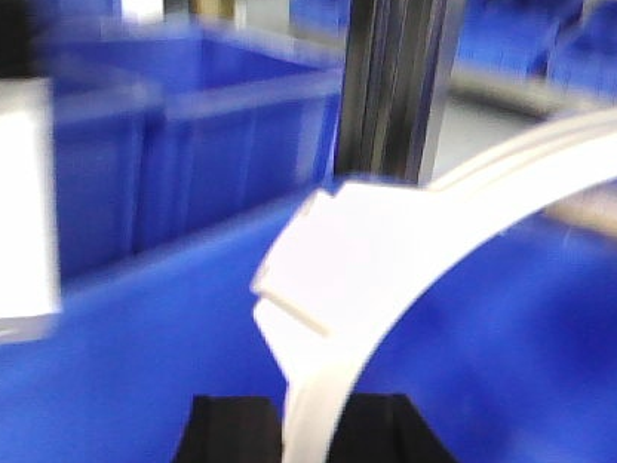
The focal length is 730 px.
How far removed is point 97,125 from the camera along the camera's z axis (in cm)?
62.6

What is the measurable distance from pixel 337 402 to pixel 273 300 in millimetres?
24

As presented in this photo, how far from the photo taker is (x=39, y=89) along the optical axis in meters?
0.195

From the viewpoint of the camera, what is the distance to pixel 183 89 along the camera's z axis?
1.016 meters

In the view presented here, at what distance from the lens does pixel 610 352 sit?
1.625 feet

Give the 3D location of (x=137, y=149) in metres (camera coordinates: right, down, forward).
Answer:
(-0.156, -0.075, 0.671)

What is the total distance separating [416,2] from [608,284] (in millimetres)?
449

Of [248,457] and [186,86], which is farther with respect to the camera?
[186,86]

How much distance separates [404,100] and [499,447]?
0.416m

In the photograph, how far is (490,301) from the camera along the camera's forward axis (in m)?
0.516

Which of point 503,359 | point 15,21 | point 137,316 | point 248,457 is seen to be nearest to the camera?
point 248,457

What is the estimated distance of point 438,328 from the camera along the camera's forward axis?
0.539m

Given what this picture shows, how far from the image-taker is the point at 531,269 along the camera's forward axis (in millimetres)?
499

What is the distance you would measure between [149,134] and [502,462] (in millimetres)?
409

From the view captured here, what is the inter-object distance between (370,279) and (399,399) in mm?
19

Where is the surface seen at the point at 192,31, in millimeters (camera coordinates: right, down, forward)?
(-159, -272, 1010)

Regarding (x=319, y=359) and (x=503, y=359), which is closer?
(x=319, y=359)

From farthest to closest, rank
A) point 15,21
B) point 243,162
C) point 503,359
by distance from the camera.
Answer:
point 243,162
point 503,359
point 15,21

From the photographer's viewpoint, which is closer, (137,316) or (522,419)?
(137,316)

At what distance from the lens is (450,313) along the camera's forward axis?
1.749ft

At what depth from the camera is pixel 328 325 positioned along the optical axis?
0.367ft

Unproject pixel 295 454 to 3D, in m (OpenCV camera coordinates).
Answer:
(-0.002, 0.030, 0.097)

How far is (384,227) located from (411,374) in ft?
1.483
